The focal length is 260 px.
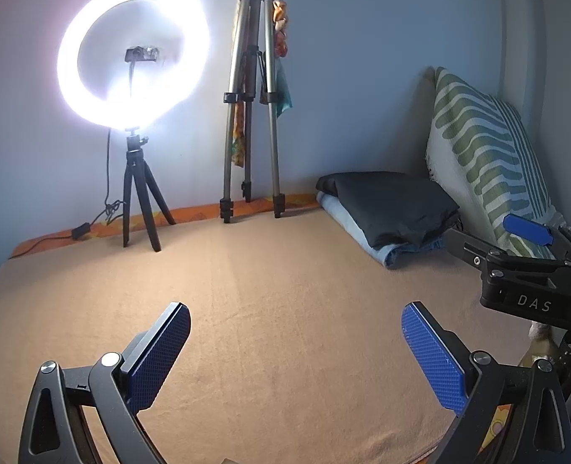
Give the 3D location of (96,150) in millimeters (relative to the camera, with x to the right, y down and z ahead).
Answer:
(-380, -162, 393)

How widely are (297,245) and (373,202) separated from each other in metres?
0.171

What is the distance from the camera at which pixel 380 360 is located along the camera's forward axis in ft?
0.879

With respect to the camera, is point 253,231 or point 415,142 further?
point 415,142

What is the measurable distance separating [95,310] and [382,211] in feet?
1.662

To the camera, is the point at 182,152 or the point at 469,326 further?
the point at 182,152

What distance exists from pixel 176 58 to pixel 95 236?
1.272 ft

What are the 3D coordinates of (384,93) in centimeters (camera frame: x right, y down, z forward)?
(25.5, -36.0, 56.5)

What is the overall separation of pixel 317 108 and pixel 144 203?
41.1 centimetres

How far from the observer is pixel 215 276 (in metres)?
0.377

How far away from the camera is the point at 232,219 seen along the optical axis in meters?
0.519

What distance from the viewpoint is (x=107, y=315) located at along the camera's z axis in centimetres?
28.6

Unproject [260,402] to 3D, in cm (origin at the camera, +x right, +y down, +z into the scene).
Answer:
(-2.7, 17.4, 22.0)

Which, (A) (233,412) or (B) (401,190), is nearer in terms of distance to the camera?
(A) (233,412)

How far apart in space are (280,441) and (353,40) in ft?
2.353

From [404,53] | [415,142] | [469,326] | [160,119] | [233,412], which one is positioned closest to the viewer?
[233,412]

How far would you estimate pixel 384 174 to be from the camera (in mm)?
597

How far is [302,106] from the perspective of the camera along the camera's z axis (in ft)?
1.704

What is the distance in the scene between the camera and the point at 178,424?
185 mm

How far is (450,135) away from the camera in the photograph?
0.562 metres

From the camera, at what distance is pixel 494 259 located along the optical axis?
113 mm

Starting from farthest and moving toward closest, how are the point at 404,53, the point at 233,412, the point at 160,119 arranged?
the point at 404,53 > the point at 160,119 > the point at 233,412

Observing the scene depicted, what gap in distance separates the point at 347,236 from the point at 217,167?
301 millimetres
